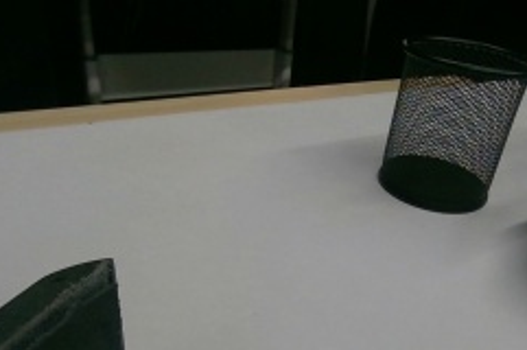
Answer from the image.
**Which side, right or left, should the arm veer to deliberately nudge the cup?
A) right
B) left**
A

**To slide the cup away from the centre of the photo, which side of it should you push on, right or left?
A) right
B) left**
B

